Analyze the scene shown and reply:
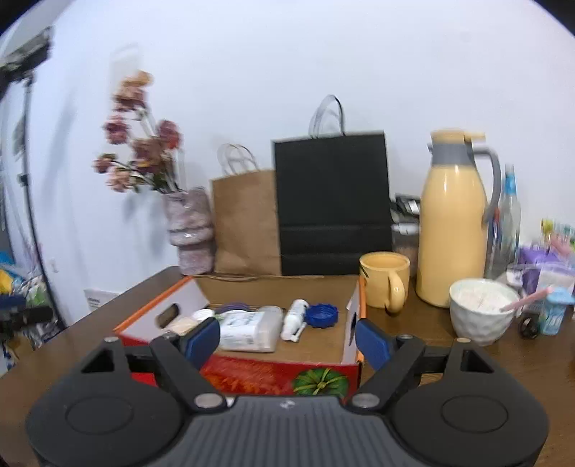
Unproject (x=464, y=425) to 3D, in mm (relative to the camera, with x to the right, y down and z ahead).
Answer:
(38, 36, 41)

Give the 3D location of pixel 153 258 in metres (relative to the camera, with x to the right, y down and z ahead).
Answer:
(-0.501, -0.003, 0.901)

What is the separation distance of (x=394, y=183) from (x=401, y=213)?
0.113 meters

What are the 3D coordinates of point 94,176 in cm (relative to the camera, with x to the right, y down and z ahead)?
(-82.9, -35.2, 88.1)

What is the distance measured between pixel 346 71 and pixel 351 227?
0.404m

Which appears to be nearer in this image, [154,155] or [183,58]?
[154,155]

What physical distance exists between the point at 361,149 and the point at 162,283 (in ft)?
1.999

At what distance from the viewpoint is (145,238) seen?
34.76 inches

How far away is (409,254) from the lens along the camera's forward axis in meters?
0.536

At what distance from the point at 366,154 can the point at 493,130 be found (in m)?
0.383

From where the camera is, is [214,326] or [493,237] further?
[493,237]

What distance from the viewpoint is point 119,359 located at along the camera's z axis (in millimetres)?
68

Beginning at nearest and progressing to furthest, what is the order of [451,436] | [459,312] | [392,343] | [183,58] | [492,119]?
[451,436] < [392,343] < [459,312] < [492,119] < [183,58]

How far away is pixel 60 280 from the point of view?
1.223m

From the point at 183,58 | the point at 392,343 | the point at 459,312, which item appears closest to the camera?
the point at 392,343

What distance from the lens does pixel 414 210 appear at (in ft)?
1.738

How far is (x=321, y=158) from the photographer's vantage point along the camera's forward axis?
537mm

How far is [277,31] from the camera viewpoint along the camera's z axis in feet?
1.770

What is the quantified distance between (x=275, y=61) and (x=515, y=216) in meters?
0.741

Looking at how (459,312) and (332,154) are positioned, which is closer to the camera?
(459,312)

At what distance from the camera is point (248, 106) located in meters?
0.636

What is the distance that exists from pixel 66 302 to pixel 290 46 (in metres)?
1.830

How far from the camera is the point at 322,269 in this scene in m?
0.605
